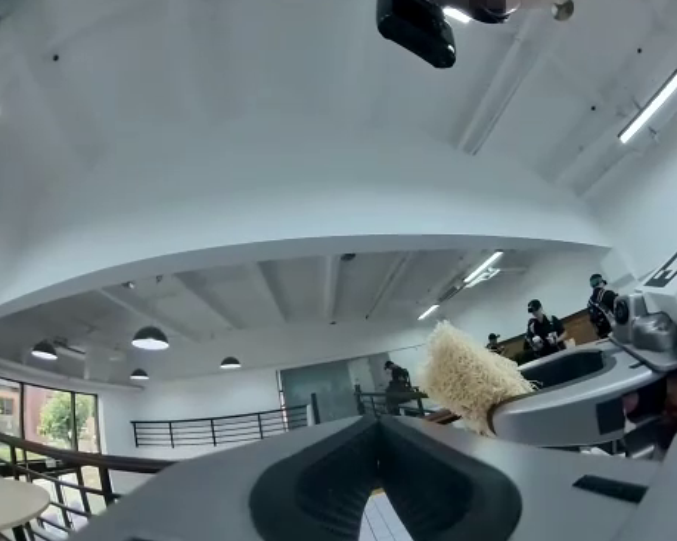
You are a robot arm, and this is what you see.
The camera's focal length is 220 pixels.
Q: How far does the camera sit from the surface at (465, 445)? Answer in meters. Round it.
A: It's 0.06 meters away.
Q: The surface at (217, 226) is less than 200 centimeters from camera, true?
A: yes
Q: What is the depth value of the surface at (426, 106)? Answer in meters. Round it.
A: Roughly 1.77 meters from the viewpoint.
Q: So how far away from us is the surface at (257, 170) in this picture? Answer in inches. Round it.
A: Estimated at 57 inches.
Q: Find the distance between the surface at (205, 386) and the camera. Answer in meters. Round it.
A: It's roughly 4.12 meters from the lens.
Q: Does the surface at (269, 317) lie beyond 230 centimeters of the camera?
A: yes
